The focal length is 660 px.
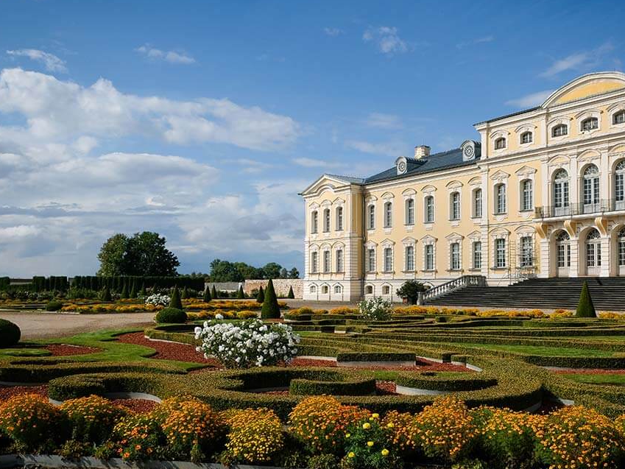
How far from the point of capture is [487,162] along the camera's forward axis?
41416mm

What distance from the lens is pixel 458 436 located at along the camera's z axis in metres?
6.20

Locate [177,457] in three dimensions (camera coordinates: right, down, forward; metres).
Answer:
(-1.34, 2.21, 6.64)

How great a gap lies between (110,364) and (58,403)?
5.70 feet

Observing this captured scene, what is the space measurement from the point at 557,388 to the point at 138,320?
19781mm

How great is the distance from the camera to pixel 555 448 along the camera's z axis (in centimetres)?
590

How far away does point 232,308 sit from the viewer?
36.0m

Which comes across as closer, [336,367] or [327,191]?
[336,367]

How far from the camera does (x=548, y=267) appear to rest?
37714 millimetres

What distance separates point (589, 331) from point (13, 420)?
1478 centimetres

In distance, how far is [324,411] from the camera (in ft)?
22.0

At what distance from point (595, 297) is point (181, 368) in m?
25.9

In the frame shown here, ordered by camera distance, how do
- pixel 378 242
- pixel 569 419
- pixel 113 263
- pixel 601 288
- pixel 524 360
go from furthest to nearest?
1. pixel 113 263
2. pixel 378 242
3. pixel 601 288
4. pixel 524 360
5. pixel 569 419

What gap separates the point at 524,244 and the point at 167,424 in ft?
117

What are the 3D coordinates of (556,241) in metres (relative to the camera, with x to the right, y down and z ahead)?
(14.16, 0.43, 38.08)

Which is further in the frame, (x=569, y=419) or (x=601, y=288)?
(x=601, y=288)

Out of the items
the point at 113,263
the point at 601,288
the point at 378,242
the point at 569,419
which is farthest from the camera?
the point at 113,263

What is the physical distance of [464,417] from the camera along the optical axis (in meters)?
6.44

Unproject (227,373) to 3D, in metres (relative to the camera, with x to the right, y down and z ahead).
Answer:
(-1.24, 2.05, 9.81)

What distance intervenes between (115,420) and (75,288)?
5215 centimetres

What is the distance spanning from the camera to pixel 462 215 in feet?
142

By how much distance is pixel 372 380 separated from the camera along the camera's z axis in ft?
29.8

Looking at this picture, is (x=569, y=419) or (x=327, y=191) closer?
(x=569, y=419)
